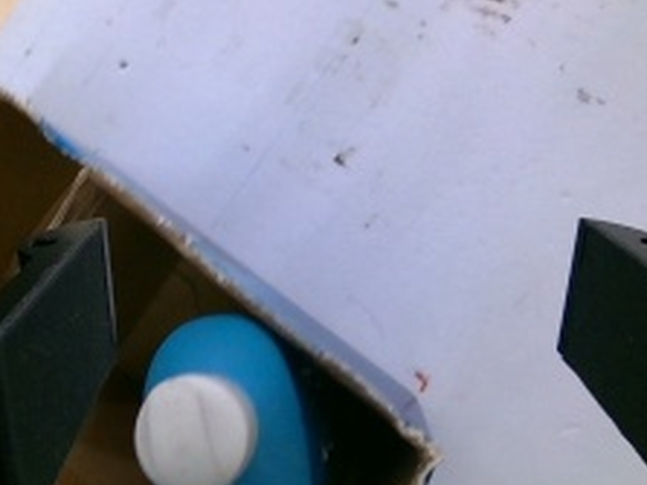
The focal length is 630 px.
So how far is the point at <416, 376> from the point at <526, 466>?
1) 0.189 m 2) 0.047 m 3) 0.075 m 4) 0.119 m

3

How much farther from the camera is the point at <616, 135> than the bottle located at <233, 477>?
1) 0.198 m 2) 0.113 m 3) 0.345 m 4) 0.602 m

1

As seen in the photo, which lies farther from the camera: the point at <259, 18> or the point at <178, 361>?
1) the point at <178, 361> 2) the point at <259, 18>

2

